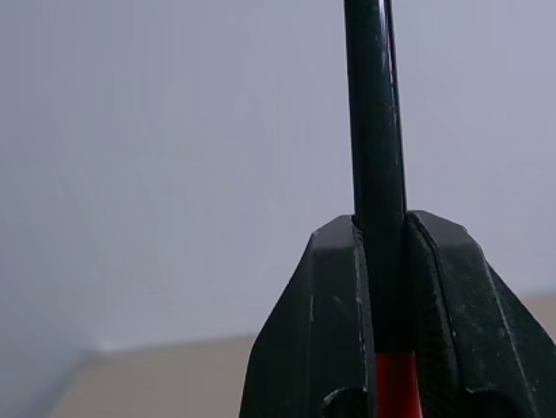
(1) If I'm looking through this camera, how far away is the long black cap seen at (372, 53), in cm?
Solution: 9.7 cm.
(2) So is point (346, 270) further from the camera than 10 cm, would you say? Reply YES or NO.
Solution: NO.
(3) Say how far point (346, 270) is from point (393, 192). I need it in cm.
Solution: 2.4 cm.
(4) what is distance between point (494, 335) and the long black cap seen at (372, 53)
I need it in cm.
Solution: 5.7 cm.
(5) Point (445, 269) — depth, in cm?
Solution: 7.4 cm.
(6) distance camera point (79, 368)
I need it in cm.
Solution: 68.4 cm.
